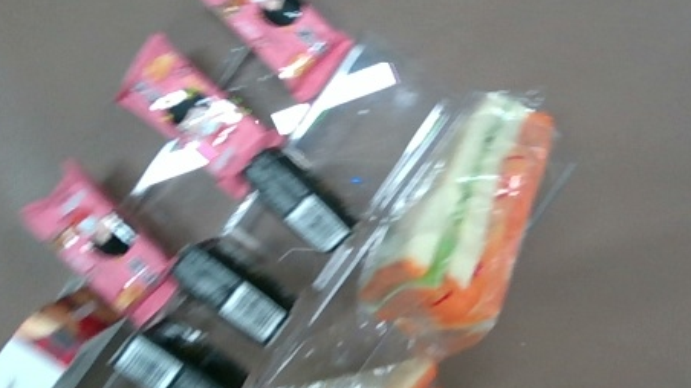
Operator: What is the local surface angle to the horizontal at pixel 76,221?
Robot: 4 degrees
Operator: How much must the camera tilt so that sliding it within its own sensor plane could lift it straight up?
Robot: 87 degrees
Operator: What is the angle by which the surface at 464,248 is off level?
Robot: 45 degrees
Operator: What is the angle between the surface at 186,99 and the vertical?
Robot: 87 degrees
